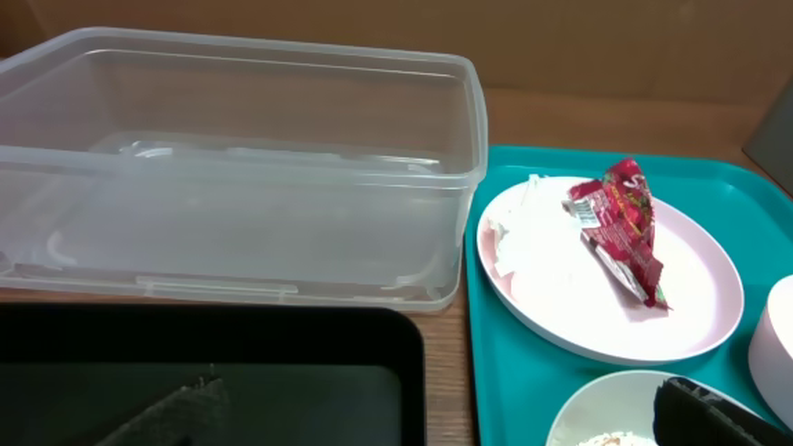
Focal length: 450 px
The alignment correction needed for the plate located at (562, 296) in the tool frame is 0.082 metres right and 0.101 metres down.
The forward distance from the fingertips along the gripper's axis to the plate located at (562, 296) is 0.189 metres.
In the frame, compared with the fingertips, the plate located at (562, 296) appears higher.
